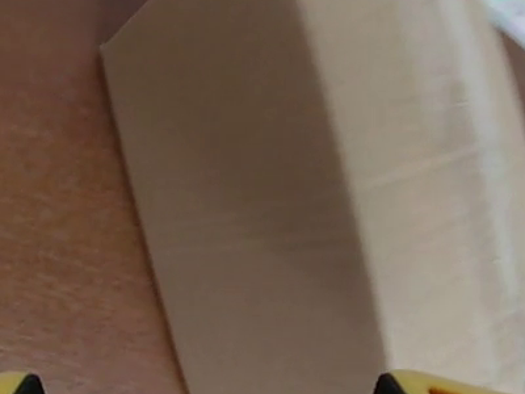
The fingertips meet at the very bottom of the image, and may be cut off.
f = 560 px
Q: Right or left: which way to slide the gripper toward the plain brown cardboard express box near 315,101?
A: right
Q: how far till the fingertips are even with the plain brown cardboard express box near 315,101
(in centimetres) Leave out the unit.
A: 10.7
